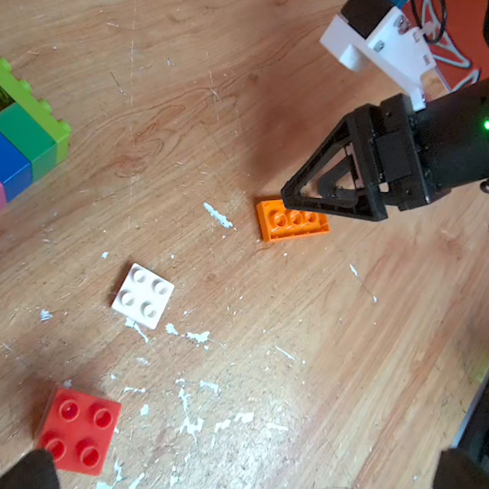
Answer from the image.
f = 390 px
**Looking at the red brick, how wide is it?
A: 0.010 m B: 0.018 m C: 0.032 m D: 0.057 m**
C

**How broad is the small white plate?
A: 0.021 m B: 0.032 m**
B

**Hey, which is nearer the camera, the small white plate or the red brick?
A: the small white plate B: the red brick**
B

